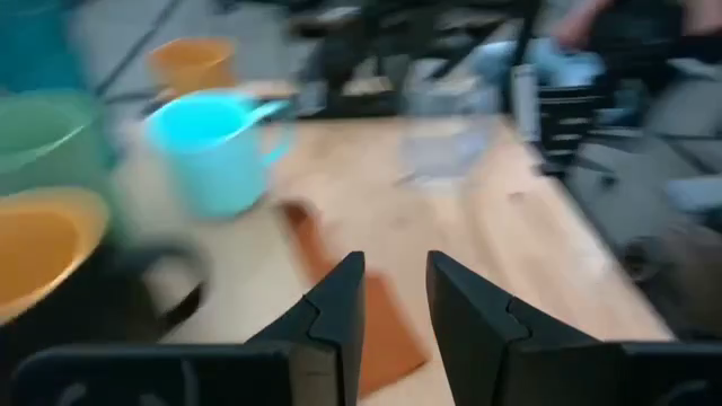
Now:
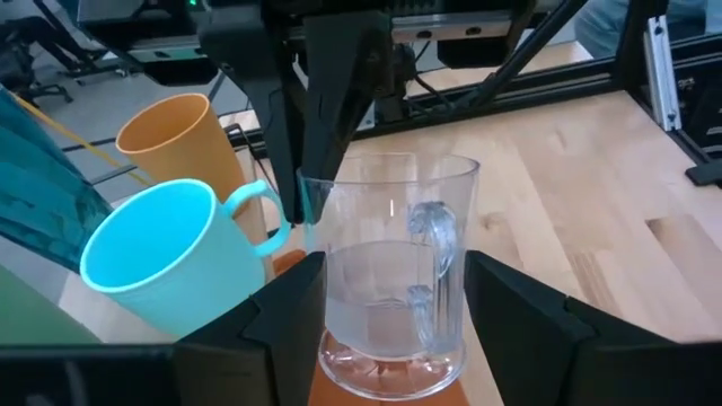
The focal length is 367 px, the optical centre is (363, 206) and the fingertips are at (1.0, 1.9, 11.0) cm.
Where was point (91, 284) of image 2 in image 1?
[159, 146]
